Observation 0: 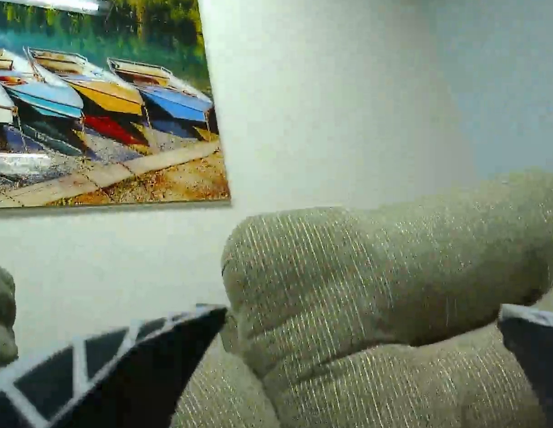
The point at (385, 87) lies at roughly 5.0 feet from the camera.
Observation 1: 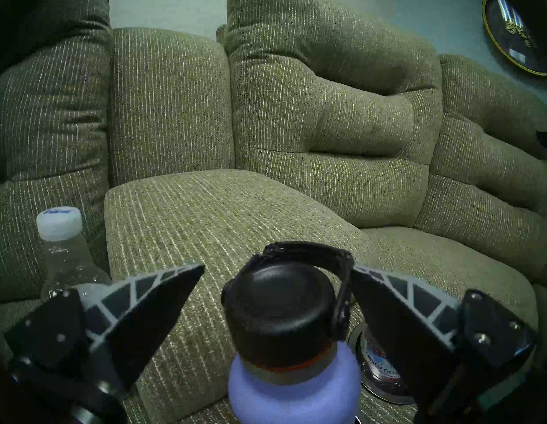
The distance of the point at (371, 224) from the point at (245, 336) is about 2.1 feet.
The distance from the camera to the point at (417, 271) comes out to 1.4 feet.
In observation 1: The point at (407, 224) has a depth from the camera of 2.3 feet.
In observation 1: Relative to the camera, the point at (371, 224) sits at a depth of 2.1 feet.
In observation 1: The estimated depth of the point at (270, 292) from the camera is 0.3 feet.
